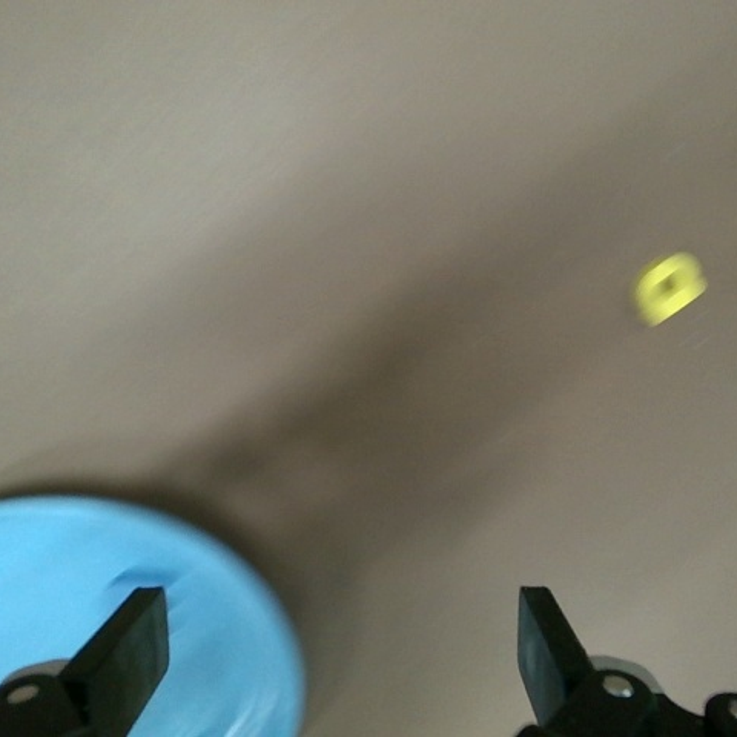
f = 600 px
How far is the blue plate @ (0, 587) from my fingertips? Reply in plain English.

I'd put it at 17.3 centimetres.

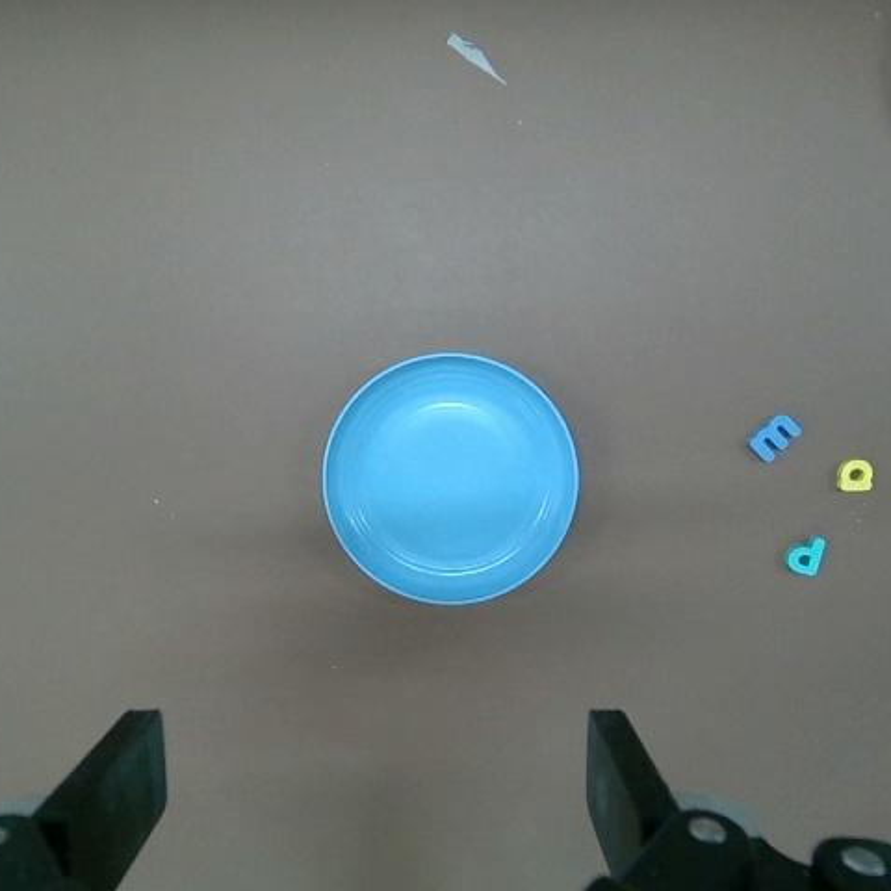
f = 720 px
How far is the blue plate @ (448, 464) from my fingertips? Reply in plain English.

I'd put it at 41.2 centimetres.

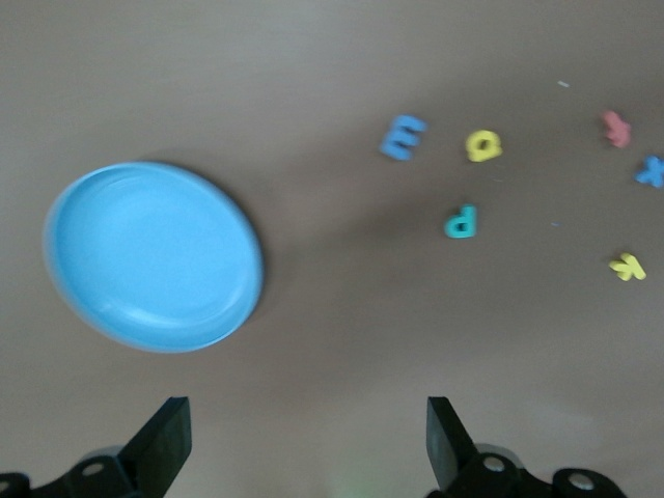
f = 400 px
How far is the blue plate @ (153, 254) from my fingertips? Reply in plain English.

I'd put it at 29.4 centimetres.

